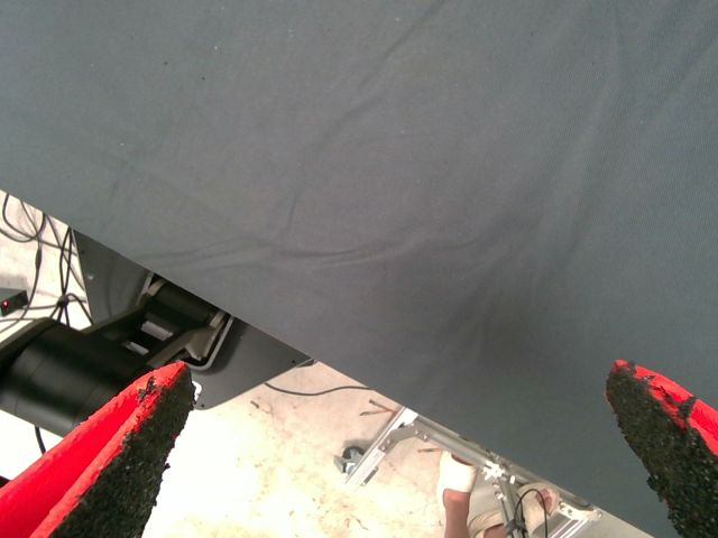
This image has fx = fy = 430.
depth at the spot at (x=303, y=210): 30.6 cm
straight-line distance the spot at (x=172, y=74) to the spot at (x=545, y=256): 28.1 cm
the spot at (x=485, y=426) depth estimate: 35.6 cm
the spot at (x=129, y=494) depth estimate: 7.1 cm
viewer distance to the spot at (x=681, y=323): 31.3 cm
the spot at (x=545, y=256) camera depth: 30.5 cm
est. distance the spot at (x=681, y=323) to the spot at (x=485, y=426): 16.7 cm
